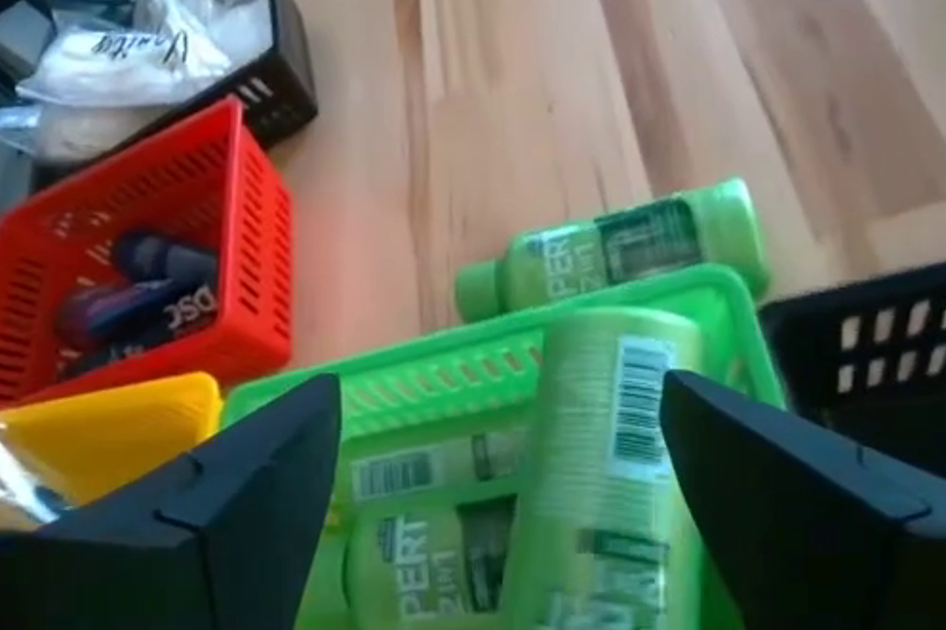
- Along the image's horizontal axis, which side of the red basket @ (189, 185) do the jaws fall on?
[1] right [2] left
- [1]
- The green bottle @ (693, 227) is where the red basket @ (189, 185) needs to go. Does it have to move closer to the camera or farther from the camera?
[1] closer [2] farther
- [1]
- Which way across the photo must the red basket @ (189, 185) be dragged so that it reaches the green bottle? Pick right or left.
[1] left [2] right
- [2]
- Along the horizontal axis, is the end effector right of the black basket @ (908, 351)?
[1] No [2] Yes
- [1]
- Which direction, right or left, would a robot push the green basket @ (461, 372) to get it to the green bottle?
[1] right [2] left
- [1]
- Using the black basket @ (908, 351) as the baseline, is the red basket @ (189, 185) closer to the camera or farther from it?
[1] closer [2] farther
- [2]
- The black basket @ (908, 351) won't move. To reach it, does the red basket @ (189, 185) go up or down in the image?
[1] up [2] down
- [2]
